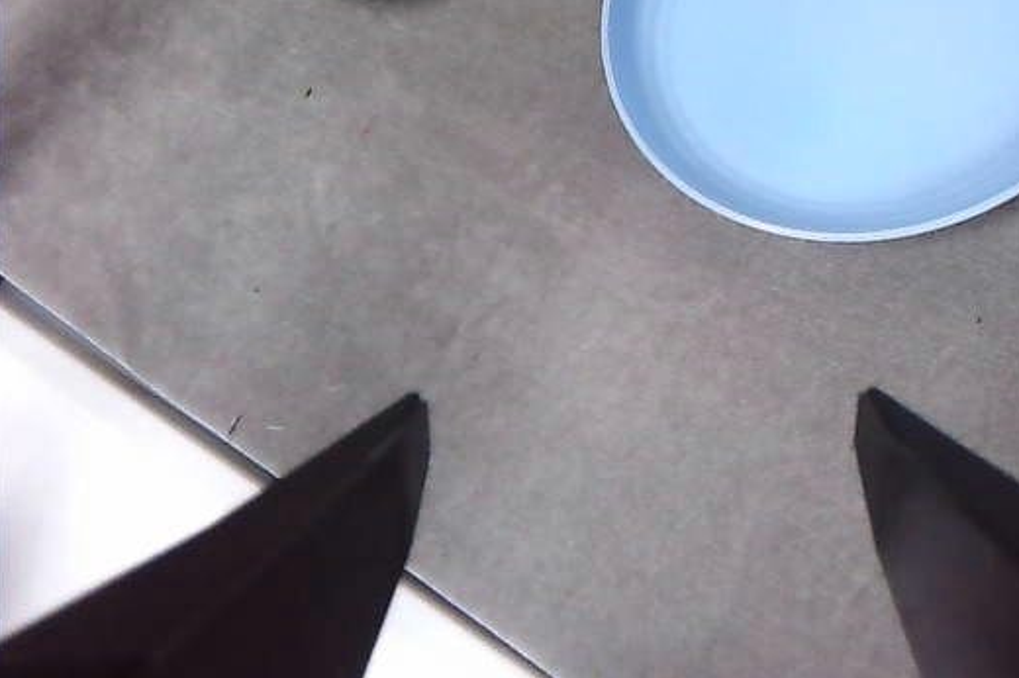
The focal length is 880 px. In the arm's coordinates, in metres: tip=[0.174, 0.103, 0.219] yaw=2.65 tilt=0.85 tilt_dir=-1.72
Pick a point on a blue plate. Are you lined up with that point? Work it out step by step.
Blue plate: at (878, 10)
Going straight down, the gripper lands at: (846, 527)
Error right in the image ≈ 0.031 m
Error up in the image ≈ 0.194 m
Image right, in the arm's axes = (cos(yaw), sin(yaw)) = (cos(2.65), sin(2.65)) = (-0.882, 0.472)
Image up, in the arm's axes = (-sin(yaw), cos(yaw)) = (-0.472, -0.882)
Move = error right * image right + error up * image up = 0.031 * (-0.882, 0.472) + 0.194 * (-0.472, -0.882) = (-0.119, -0.156) m
New position = tip + move = (0.174, 0.103) + (-0.119, -0.156) = (0.055, -0.053) m
Distance to move = sqrt((-0.119)^2 + (-0.156)^2) = 0.196 m
Lined up (within 0.02 m)? 0.196 >= 0.02, so no
